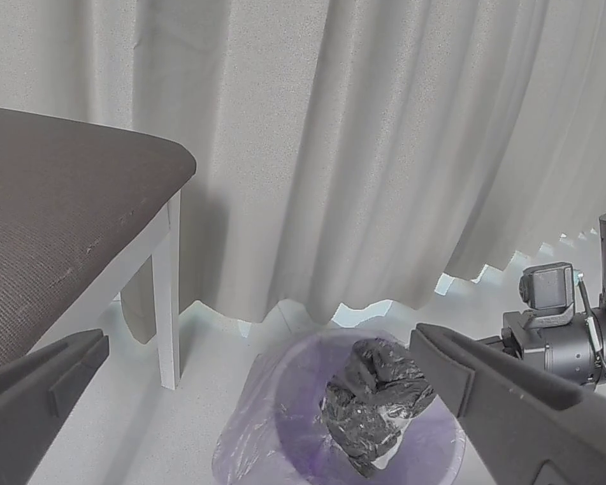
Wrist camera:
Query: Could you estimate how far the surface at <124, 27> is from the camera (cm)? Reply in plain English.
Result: Approximately 26.7cm.
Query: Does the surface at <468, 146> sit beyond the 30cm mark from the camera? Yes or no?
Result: yes
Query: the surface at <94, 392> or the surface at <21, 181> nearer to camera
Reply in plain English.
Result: The surface at <21, 181> is closest.
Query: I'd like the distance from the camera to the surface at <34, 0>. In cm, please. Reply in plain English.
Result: It's 25.2cm away.
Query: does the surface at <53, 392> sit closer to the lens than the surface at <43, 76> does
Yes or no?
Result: yes
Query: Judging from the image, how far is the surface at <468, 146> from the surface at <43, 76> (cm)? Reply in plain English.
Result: Roughly 72.9cm.
